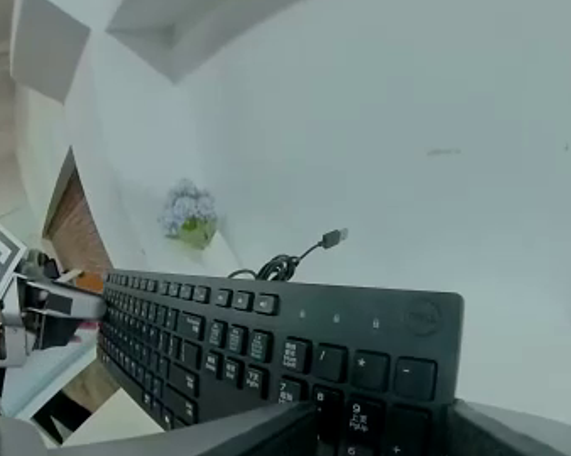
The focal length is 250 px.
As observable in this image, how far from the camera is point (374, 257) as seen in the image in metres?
0.446

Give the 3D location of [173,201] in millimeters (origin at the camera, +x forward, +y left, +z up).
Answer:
(539, 224, 54)

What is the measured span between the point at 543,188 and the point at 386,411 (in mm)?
369

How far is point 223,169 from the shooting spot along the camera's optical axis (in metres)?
0.618

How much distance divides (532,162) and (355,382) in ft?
1.203

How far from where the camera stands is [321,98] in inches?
16.37

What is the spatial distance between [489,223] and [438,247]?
0.092 metres

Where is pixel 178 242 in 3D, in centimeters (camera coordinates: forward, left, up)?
(64.4, 25.8, -2.9)

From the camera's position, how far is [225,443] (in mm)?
67

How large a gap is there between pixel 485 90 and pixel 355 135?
20.4 centimetres

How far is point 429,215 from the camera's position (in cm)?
35.7

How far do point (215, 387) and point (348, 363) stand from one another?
3.35 inches

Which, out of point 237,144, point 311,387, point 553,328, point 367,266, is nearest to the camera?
point 311,387

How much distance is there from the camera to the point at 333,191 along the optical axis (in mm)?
457

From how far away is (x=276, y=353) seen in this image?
0.387ft

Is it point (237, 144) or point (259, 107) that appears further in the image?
point (237, 144)

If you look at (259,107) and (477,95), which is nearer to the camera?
(477,95)

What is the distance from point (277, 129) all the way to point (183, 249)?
360 millimetres

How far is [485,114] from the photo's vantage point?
265 millimetres

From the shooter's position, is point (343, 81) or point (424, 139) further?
point (343, 81)

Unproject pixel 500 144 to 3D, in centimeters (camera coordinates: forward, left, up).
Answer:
(26.1, -27.4, 13.0)

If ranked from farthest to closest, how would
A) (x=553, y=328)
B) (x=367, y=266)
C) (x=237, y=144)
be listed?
(x=237, y=144), (x=367, y=266), (x=553, y=328)

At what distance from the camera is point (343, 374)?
0.095m
